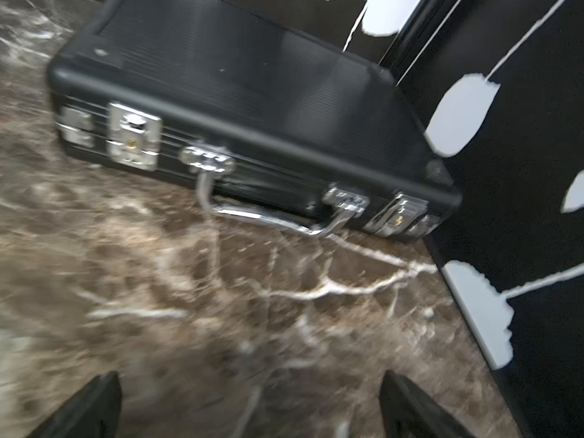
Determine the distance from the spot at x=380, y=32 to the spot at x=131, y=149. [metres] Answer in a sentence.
The distance is about 0.406 metres.
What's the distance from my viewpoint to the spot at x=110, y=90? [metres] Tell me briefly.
Roughly 0.137 metres from the viewpoint.
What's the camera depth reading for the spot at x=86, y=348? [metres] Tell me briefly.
0.122 metres from the camera.
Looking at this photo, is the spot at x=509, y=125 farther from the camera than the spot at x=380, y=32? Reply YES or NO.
NO
